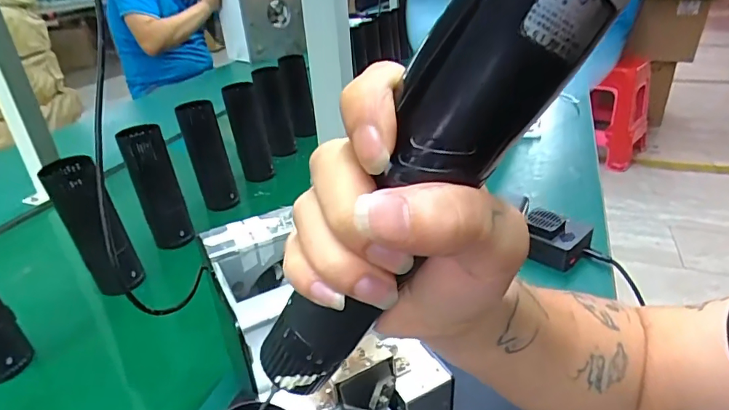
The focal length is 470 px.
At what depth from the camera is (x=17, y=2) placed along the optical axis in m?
1.80

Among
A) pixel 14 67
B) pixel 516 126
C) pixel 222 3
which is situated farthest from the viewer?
pixel 222 3

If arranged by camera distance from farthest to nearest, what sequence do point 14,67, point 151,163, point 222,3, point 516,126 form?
point 222,3 > point 14,67 > point 151,163 > point 516,126

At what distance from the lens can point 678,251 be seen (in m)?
2.01

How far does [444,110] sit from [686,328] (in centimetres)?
26.3

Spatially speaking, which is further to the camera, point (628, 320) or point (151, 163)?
point (151, 163)

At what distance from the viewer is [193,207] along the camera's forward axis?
74.8 cm

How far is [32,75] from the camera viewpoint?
205.0 centimetres

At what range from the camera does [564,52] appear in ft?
0.42

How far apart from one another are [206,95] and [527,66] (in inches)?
70.24

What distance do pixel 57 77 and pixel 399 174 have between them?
2.37 metres

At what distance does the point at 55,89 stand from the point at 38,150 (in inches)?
61.86

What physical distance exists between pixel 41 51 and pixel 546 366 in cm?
235.3

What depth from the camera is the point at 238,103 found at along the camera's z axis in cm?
79.9

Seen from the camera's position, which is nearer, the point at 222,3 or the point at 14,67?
the point at 14,67

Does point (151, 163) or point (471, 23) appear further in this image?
point (151, 163)

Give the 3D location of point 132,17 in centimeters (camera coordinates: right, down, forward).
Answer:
(-86.8, -70.4, 177.0)

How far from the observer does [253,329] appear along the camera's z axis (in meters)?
0.30

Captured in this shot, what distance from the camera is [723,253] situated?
199.4cm

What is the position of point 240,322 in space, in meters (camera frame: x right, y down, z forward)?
(-0.078, 0.074, 0.298)

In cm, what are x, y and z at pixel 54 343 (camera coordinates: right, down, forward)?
(-34.8, 15.6, 53.2)

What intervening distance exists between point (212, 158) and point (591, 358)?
0.62 meters

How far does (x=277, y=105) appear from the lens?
3.045 feet
